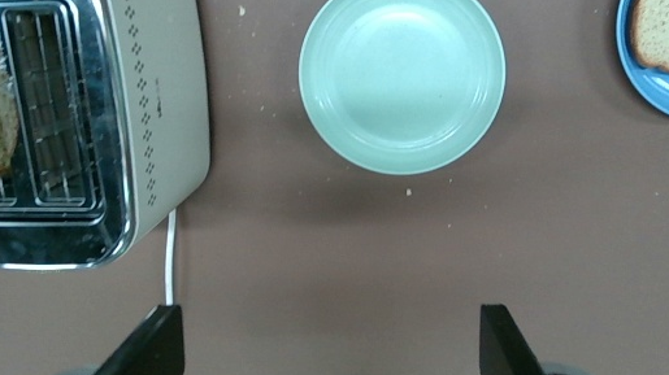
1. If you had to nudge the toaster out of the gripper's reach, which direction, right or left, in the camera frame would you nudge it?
Left.
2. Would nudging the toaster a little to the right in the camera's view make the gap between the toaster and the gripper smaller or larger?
Smaller.
